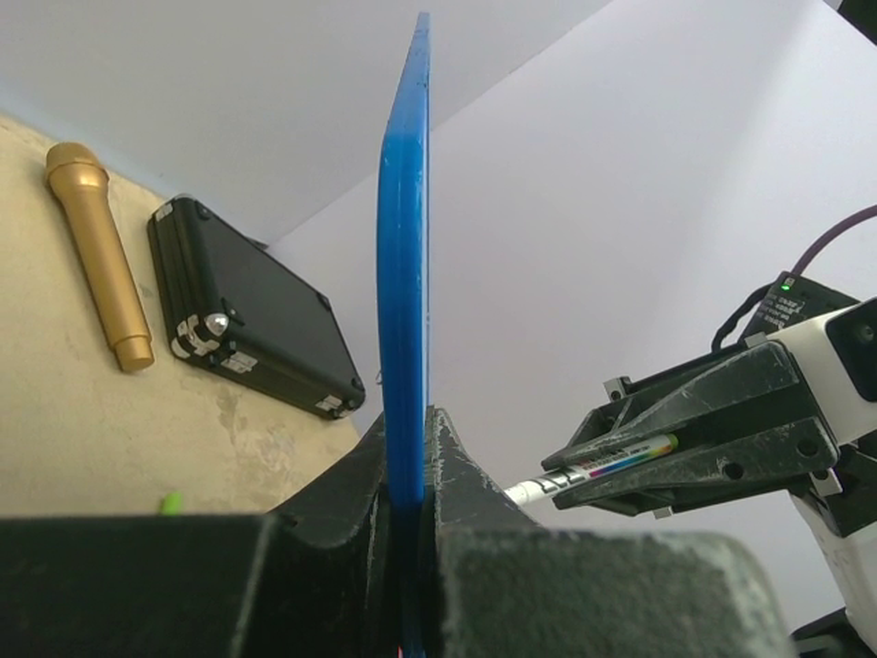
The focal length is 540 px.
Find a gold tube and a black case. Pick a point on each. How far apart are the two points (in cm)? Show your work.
Gold tube: pixel (77, 178), depth ≈ 48.0 cm
Black case: pixel (244, 321), depth ≈ 54.5 cm
Offset across the image ≈ 18.2 cm
Depth offset = 54.5 - 48.0 = 6.5 cm
Total distance = sqrt(offset across the image^2 + depth offset^2) = sqrt(18.2^2 + 6.5^2) = 19.3 cm
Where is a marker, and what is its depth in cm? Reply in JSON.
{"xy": [558, 480], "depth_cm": 23.6}
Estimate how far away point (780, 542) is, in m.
0.688
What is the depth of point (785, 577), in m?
0.679
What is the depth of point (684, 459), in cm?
24.2
